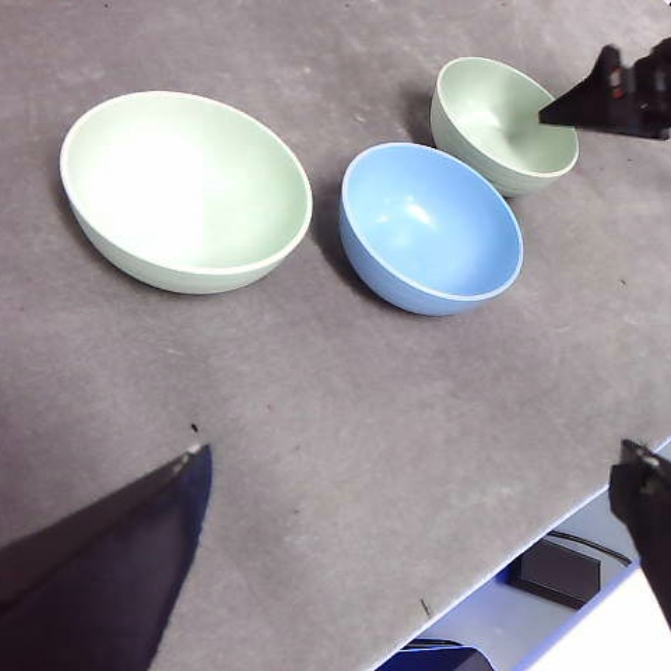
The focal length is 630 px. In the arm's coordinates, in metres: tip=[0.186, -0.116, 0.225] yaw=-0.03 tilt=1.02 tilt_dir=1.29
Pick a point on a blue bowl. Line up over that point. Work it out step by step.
Blue bowl: at (429, 234)
Going straight down, the gripper lands at: (241, 647)
Gap right in the image ~ 0.097 m
Gap up in the image ~ 0.294 m
Image right, in the arm's axes = (cos(yaw), sin(yaw)) = (cos(-0.03), sin(-0.03)) = (1.000, -0.030)
Image up, in the arm's axes = (-sin(yaw), cos(yaw)) = (0.030, 1.000)
Move = gap right * image right + gap up * image up = 0.097 * (1.000, -0.030) + 0.294 * (0.030, 1.000) = (0.106, 0.291) m
Goal = tip + move = (0.186, -0.116) + (0.106, 0.291) = (0.292, 0.175) m
Distance to move = sqrt(0.106**2 + 0.291**2) = 0.310 m
Lined up already (within 0.02 m)? 0.310 >= 0.02, so no
